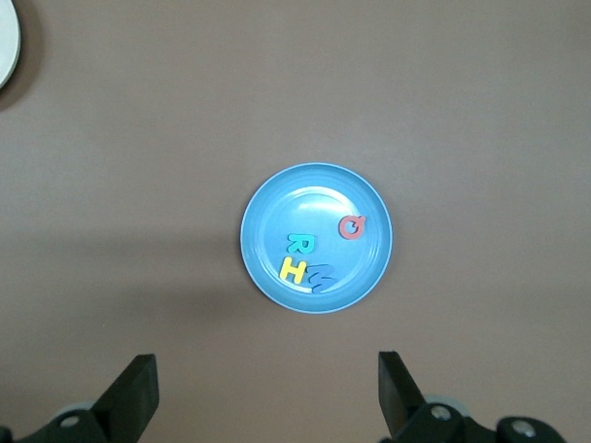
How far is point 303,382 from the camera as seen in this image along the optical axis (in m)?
0.52

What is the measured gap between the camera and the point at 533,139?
1.680ft

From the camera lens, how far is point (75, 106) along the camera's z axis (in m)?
0.49

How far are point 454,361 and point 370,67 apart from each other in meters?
0.42

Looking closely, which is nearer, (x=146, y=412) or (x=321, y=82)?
(x=146, y=412)

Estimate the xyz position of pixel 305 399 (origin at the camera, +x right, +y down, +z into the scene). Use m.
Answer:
(0.014, 0.250, 0.524)

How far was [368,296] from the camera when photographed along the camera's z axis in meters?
0.52

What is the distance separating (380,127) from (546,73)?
9.41 inches

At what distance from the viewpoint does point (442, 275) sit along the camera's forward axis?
519 millimetres

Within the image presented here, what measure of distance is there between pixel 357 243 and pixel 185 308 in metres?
0.25

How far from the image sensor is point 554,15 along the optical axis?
50.3 cm

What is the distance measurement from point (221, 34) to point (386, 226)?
33.5cm

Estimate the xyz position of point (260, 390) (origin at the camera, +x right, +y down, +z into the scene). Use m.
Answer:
(-0.048, 0.235, 0.522)

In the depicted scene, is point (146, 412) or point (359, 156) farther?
point (359, 156)

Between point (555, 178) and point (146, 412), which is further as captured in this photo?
point (555, 178)

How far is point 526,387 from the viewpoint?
20.91 inches

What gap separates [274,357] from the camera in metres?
0.52

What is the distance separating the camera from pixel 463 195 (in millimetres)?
514

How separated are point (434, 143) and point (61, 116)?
0.50 m

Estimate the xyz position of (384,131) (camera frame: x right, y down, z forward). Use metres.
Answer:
(0.120, -0.121, 0.507)

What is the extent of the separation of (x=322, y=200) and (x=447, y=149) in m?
0.18
